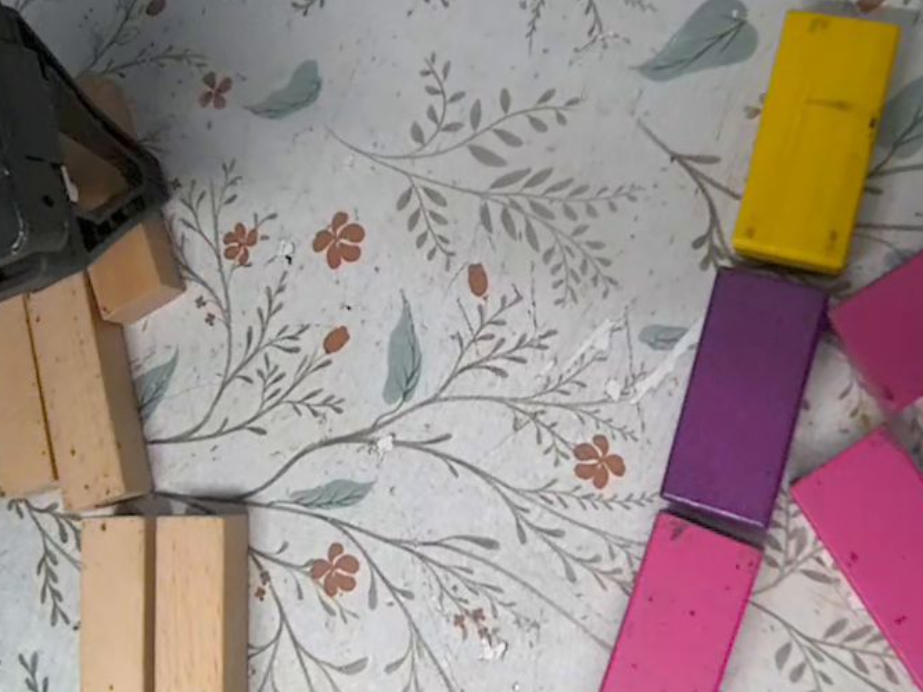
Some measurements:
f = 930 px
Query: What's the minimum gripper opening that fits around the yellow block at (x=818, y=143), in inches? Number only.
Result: 1.1
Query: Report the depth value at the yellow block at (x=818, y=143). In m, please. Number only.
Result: 0.240
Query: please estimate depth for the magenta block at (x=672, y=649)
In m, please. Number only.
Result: 0.243
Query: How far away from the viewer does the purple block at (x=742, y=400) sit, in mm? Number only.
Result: 243
